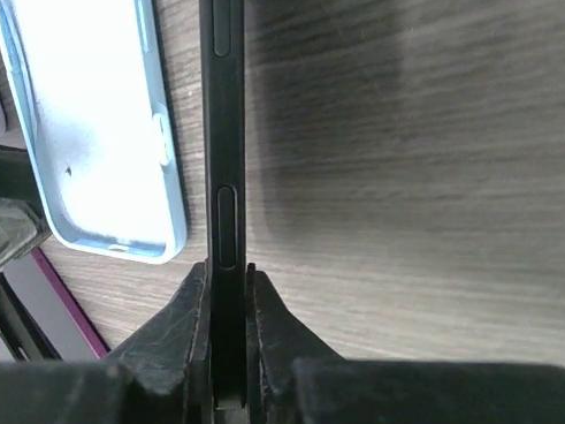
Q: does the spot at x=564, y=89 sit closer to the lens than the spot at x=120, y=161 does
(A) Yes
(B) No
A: A
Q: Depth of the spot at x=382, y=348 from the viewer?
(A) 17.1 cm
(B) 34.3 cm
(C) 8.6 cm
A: A
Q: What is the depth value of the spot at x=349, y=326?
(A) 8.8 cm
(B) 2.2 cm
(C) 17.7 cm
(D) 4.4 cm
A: C
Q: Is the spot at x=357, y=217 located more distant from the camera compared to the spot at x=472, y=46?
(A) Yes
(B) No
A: A
